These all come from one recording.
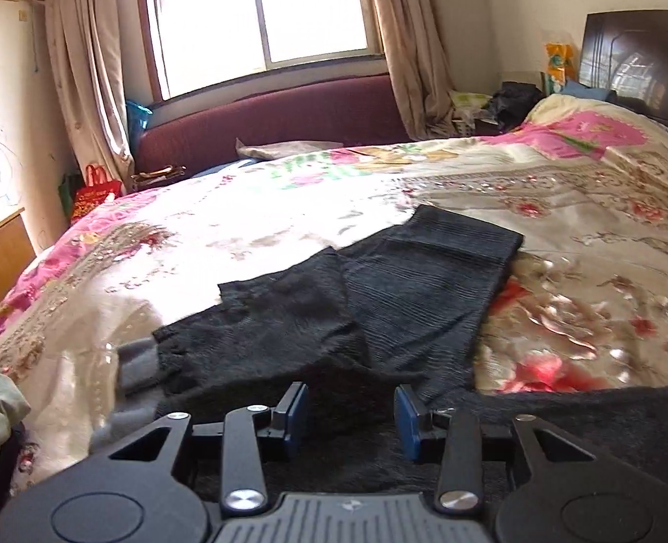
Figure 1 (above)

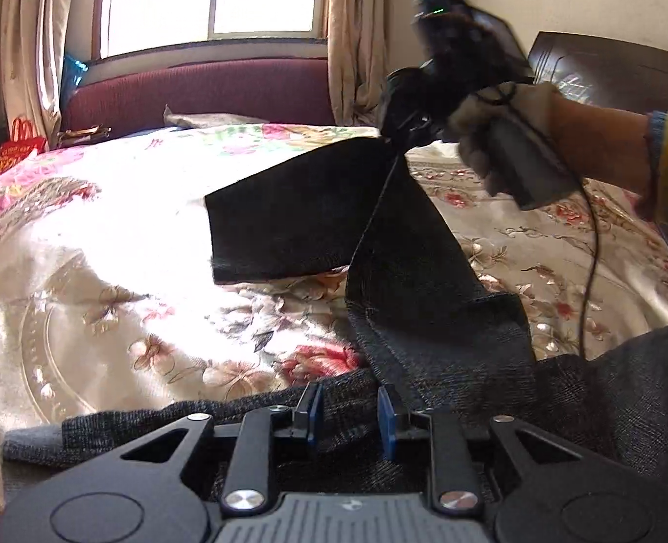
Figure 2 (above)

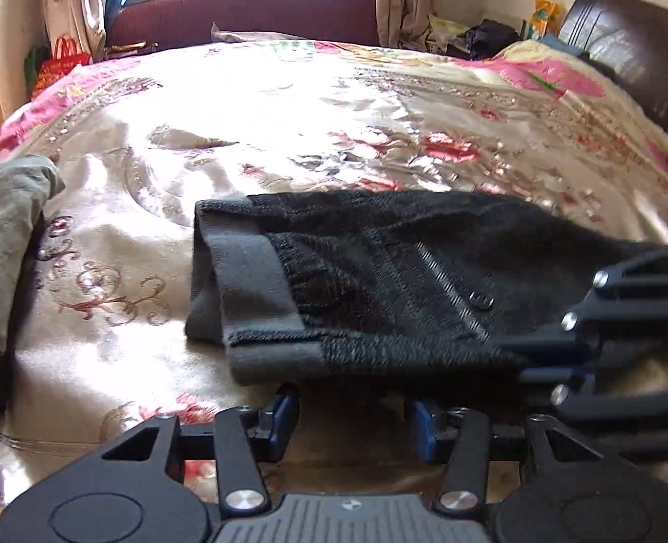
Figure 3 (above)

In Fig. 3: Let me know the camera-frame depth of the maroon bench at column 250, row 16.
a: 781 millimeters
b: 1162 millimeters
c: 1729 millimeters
c
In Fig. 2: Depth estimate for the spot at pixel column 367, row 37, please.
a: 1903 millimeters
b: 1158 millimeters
a
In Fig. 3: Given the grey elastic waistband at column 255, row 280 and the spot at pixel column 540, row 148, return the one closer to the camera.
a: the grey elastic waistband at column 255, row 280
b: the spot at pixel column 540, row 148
a
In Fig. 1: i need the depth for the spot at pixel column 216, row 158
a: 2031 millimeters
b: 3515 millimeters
a
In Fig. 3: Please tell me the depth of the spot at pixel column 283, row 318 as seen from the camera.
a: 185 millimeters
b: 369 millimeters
a
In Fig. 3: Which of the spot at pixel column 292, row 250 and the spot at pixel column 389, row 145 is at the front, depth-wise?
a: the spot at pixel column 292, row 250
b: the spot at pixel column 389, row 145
a
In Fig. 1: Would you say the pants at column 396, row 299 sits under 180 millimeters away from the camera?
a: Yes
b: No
b
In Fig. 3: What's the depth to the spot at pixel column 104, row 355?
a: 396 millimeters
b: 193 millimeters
b
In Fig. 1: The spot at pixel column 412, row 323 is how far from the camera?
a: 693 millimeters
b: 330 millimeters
b
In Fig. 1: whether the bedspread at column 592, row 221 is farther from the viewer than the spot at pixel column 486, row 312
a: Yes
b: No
a
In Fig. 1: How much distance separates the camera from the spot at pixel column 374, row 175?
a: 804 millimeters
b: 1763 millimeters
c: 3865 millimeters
a
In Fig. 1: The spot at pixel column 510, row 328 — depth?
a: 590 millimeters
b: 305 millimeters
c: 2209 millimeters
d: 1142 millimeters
b
